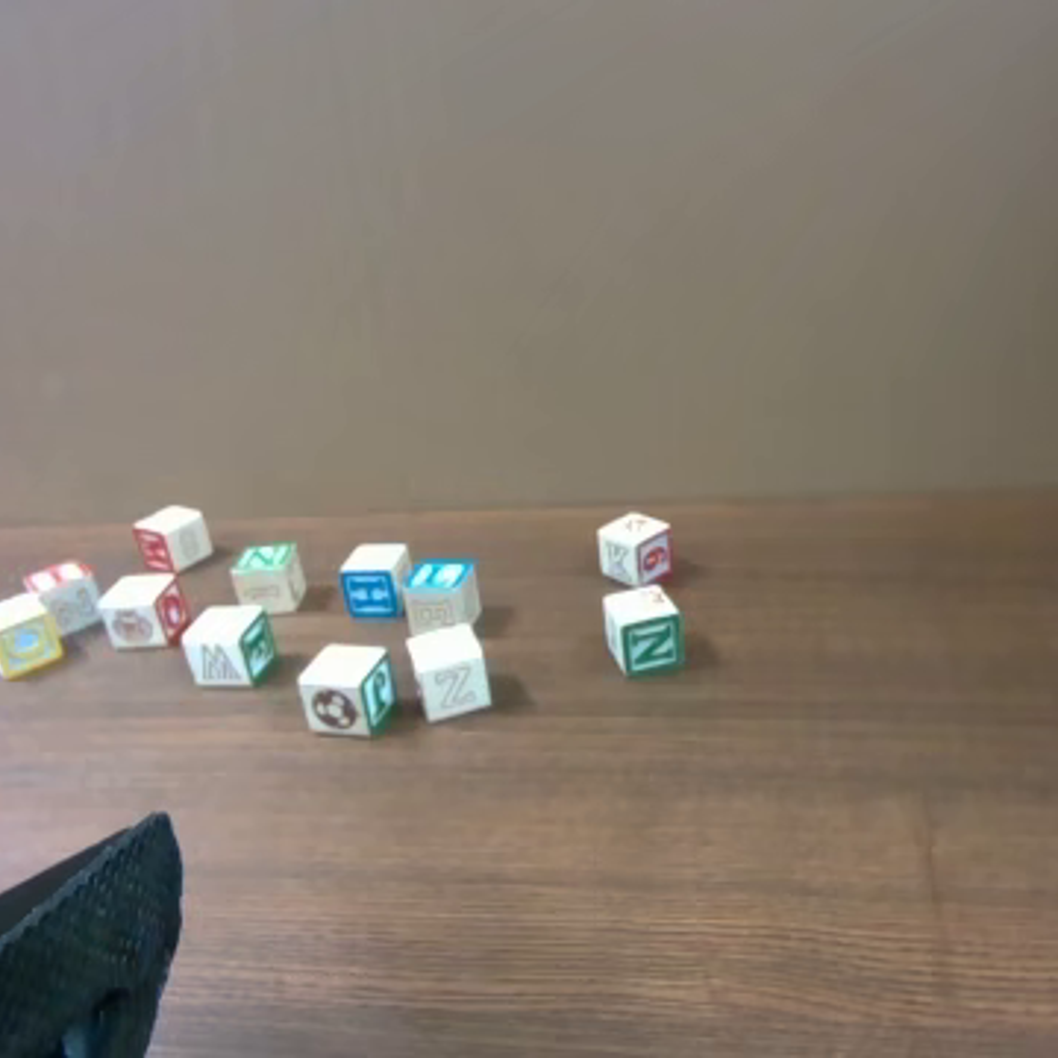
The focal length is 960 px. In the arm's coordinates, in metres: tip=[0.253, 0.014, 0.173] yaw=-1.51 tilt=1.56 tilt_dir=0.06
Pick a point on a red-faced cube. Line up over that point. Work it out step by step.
Red-faced cube: at (633, 542)
Going straight down, the gripper lands: below the picture
Gap right in the picture ≈ -0.017 m
Gap up in the picture ≈ 0.398 m
Picture right, in the arm's axes = (cos(yaw), sin(yaw)) = (cos(-1.51), sin(-1.51)) = (0.061, -0.998)
Picture up, in the arm's axes = (-sin(yaw), cos(yaw)) = (0.998, 0.061)
Move = gap right * picture right + gap up * picture up = -0.017 * (0.061, -0.998) + 0.398 * (0.998, 0.061) = (0.396, 0.041) m
Goal = tip + move = (0.253, 0.014) + (0.396, 0.041) = (0.649, 0.055) m
Distance to move = sqrt(0.396^2 + 0.041^2) = 0.398 m
Lined up before moving (within 0.02 m)? 0.398 >= 0.02, so no
